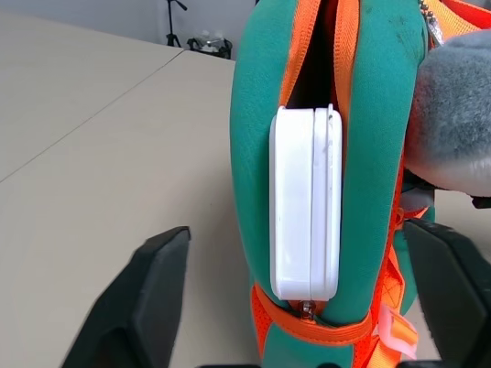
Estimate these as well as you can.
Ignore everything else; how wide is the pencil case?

~30 millimeters

